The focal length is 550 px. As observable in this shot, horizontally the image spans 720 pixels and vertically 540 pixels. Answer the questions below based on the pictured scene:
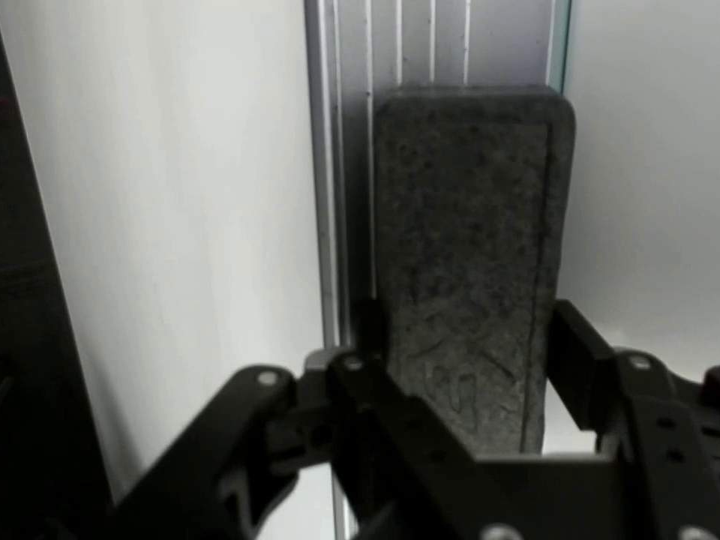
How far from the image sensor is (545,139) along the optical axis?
0.468 feet

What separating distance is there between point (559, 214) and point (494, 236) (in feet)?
0.059

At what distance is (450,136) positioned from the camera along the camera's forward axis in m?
0.143

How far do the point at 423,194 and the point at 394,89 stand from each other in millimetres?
38

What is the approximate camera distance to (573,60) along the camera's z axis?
0.588 ft

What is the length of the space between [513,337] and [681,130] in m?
0.078

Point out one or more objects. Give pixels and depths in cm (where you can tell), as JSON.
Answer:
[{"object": "black eraser", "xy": [469, 226], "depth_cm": 15.1}, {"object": "grey whiteboard tray", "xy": [435, 42]}]

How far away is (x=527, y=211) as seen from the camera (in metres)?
0.149

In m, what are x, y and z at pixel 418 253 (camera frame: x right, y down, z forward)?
(0.016, -0.004, 0.153)

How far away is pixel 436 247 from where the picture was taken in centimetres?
15.3

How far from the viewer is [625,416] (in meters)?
0.098

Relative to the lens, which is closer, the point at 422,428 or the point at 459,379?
the point at 422,428

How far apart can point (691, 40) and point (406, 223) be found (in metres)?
0.095

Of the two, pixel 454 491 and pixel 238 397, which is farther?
pixel 238 397

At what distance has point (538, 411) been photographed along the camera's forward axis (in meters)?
0.165

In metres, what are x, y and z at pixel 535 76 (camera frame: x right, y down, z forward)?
(0.056, -0.062, 0.176)

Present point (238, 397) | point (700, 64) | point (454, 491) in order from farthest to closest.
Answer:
point (700, 64) > point (238, 397) > point (454, 491)

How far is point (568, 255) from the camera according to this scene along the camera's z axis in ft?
0.642
